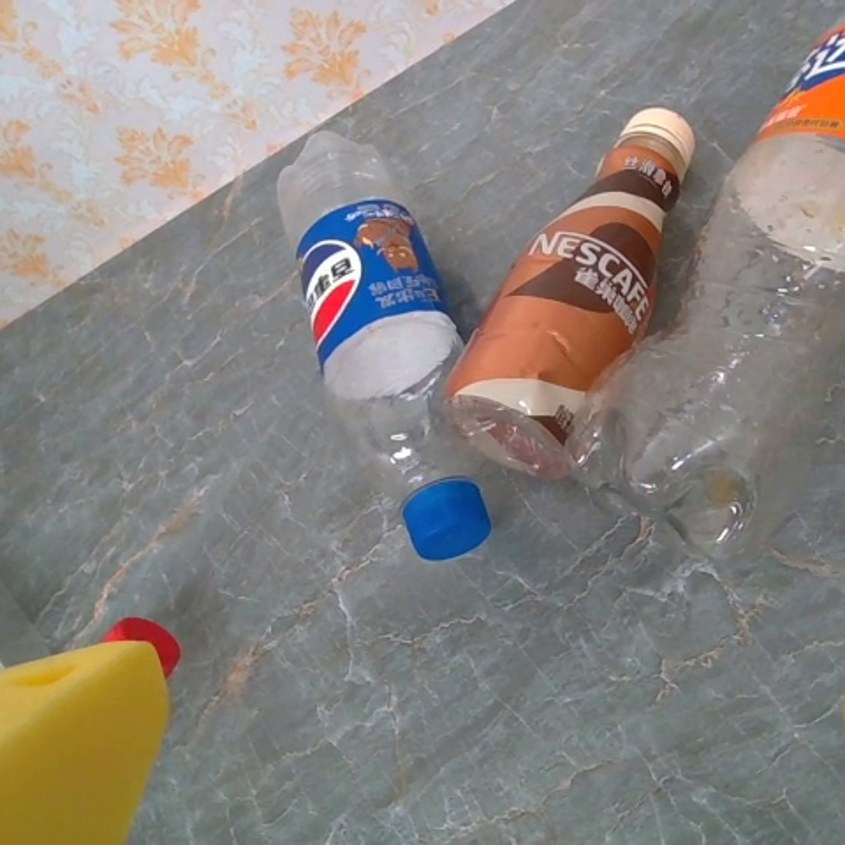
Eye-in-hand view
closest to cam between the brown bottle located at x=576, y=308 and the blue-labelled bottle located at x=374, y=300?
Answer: the brown bottle
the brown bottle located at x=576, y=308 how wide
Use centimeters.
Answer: That'd be about 5.3 cm.
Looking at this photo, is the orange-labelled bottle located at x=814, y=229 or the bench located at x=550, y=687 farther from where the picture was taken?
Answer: the bench
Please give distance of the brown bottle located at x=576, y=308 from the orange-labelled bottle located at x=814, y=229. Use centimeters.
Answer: It's about 7.8 cm.
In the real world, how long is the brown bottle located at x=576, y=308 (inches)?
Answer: It's about 6.5 in long.
